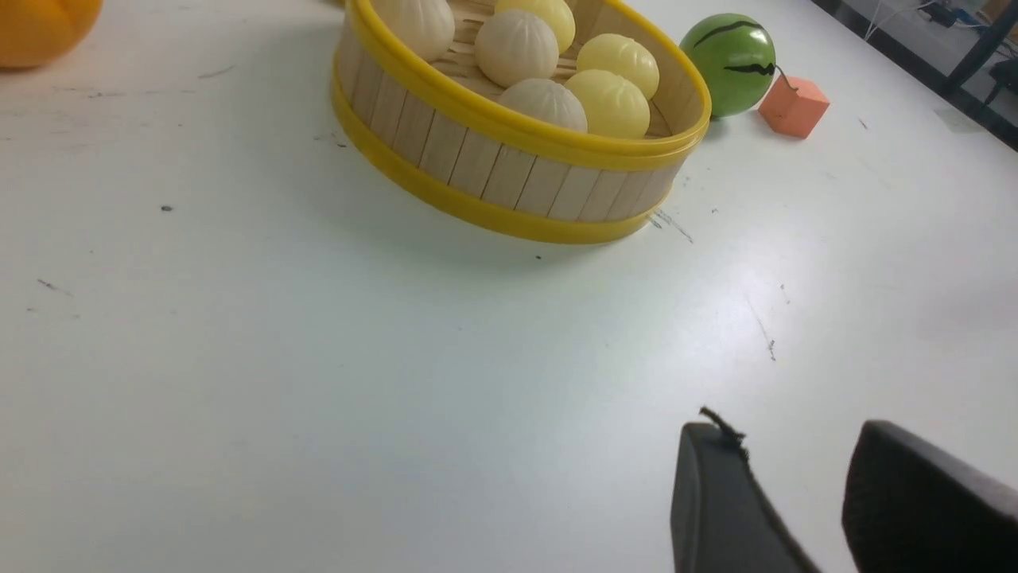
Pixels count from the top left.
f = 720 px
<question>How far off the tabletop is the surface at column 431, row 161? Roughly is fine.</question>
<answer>Relative to the tabletop, the height of the surface at column 431, row 161 is 24 mm.</answer>
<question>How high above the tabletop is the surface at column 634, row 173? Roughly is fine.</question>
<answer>The surface at column 634, row 173 is 51 mm above the tabletop.</answer>
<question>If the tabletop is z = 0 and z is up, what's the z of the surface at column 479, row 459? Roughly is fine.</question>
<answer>Relative to the tabletop, the height of the surface at column 479, row 459 is 0 mm.</answer>
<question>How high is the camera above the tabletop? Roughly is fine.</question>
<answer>The lens's height over the tabletop is 231 mm.</answer>
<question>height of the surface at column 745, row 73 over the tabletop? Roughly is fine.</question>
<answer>Relative to the tabletop, the height of the surface at column 745, row 73 is 53 mm.</answer>
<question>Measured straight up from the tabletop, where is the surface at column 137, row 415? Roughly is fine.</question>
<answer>The surface at column 137, row 415 is 0 mm above the tabletop.</answer>
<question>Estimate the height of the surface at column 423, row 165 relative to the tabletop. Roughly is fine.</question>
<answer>The surface at column 423, row 165 is 19 mm above the tabletop.</answer>
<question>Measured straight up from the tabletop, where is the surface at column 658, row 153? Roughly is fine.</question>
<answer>Relative to the tabletop, the height of the surface at column 658, row 153 is 62 mm.</answer>
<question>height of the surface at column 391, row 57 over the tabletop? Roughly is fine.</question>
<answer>The surface at column 391, row 57 is 60 mm above the tabletop.</answer>
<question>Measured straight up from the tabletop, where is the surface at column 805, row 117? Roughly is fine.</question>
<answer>Measured up from the tabletop, the surface at column 805, row 117 is at 21 mm.</answer>
